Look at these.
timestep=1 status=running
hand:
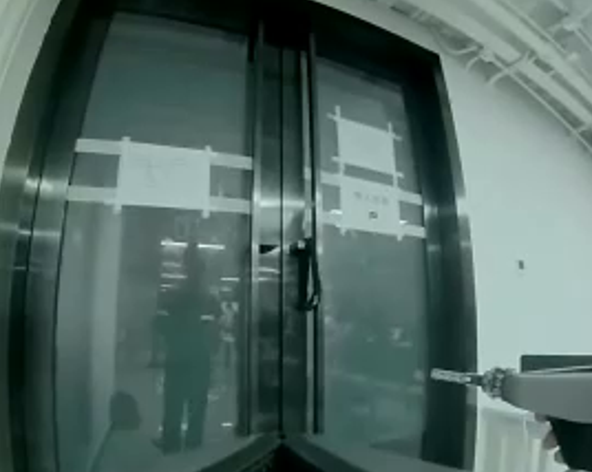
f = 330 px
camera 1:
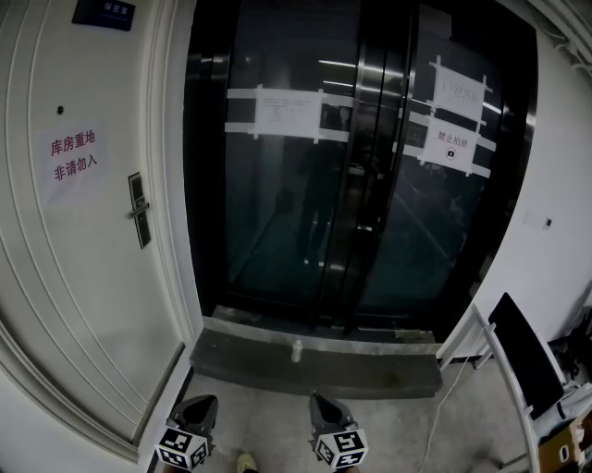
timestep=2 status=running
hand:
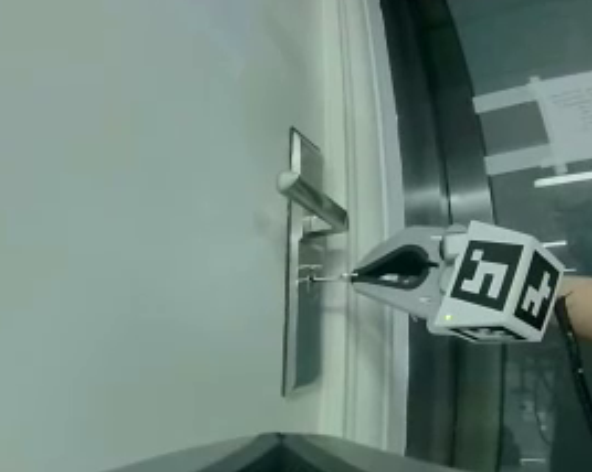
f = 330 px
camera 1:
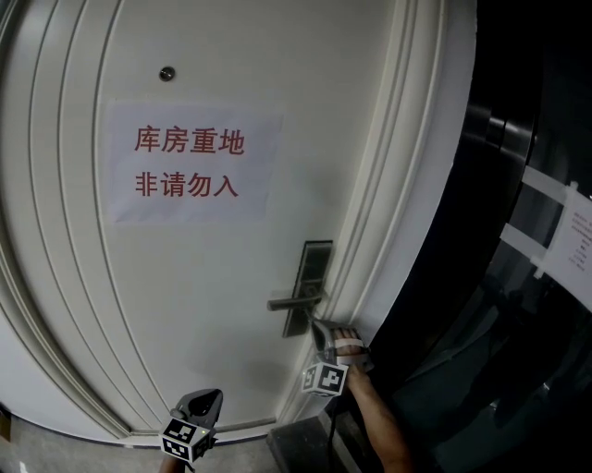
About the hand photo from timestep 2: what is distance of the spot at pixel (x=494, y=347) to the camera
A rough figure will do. approximately 25 inches
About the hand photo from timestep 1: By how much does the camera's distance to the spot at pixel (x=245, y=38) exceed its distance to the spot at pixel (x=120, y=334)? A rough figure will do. approximately 17 inches
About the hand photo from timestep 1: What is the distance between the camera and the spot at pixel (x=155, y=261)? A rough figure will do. approximately 40 inches
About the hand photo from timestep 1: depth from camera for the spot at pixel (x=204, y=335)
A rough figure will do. approximately 41 inches
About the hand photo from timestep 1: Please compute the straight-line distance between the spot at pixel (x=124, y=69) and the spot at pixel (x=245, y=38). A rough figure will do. approximately 21 inches
